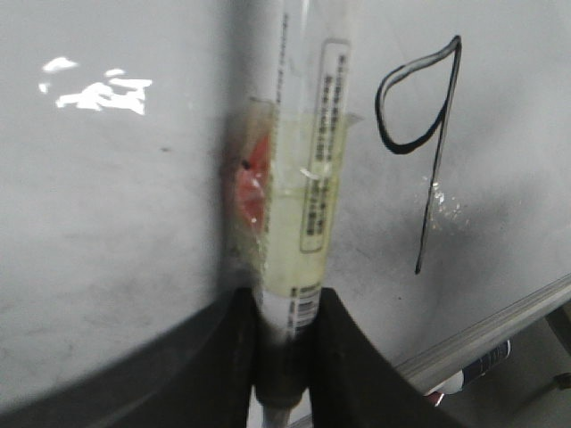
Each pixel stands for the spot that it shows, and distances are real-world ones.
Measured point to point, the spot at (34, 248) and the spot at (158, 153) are 3.0cm apart.
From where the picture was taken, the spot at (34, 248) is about 8.7cm away.
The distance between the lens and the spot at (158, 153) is 9.6cm.
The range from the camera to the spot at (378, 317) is 17.0cm.
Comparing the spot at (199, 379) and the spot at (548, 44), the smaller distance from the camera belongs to the spot at (199, 379).
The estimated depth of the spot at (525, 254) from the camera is 24.1cm.
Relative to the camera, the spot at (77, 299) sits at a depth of 9.4cm.
